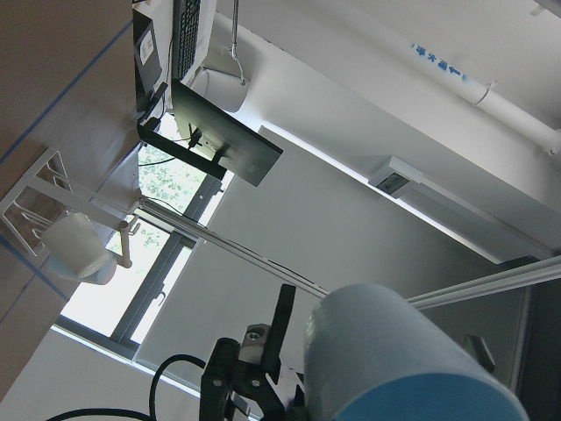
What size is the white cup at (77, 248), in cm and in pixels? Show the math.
Actual size ~ 9.4 cm
Edges: (59, 220), (93, 272)
Apparent size = sqrt((93 - 59)**2 + (272 - 220)**2) = 62 px
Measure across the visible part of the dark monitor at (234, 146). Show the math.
Actual size ~ 31.2 cm
Edges: (173, 106), (268, 169)
Apparent size = sqrt((268 - 173)**2 + (169 - 106)**2) = 114 px
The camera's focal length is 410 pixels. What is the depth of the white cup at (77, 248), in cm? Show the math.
Depth = focal length * actual size / apparent size = 410 * 9.4 / 62 = 62.2 cm
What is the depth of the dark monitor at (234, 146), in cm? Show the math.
Depth = focal length * actual size / apparent size = 410 * 31.2 / 114 = 112.2 cm
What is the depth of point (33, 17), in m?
0.47
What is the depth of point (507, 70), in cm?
257.5
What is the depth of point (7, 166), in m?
0.57
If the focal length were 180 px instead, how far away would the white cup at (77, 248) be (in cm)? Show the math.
Depth = focal length * actual size / apparent size = 180 * 9.4 / 62 = 27.3 cm
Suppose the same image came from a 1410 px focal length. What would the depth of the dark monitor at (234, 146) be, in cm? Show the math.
Depth = focal length * actual size / apparent size = 1410 * 31.2 / 114 = 385.9 cm
